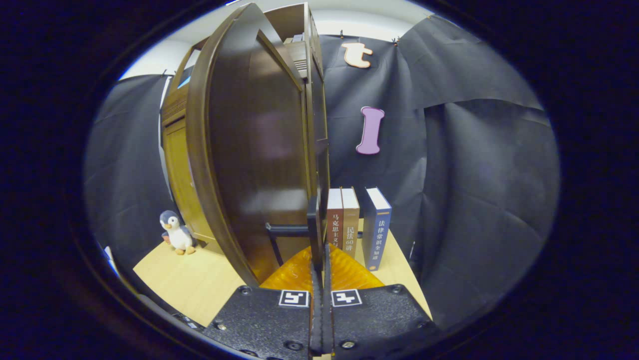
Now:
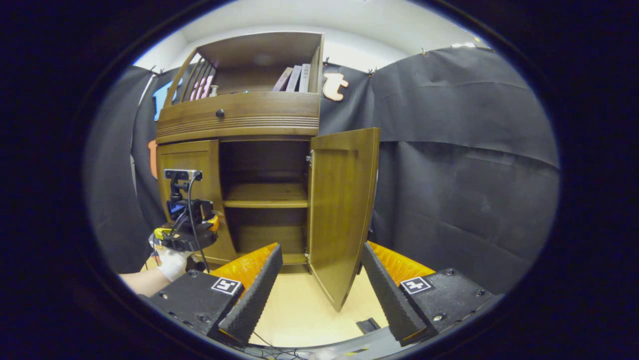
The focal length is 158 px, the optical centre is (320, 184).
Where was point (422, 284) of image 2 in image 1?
on the gripper
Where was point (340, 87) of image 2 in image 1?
[364, 54]
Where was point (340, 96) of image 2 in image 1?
[366, 63]
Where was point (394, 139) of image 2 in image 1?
[440, 101]
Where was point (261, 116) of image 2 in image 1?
hidden
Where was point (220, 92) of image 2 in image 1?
hidden
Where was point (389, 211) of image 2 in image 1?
[442, 196]
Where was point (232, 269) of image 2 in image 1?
on the gripper
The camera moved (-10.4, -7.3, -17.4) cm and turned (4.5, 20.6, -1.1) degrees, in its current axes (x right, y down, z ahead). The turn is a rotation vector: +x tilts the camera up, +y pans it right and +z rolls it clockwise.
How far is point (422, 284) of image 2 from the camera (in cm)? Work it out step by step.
Match in image 1: it moves with the camera, so can't triangulate
Depth by eye ≈ 5.9 cm
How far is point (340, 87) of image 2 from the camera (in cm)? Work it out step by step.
Match in image 1: (364, 54)
Lens distortion: too large to triangulate
Depth by eye ≈ 95.5 cm
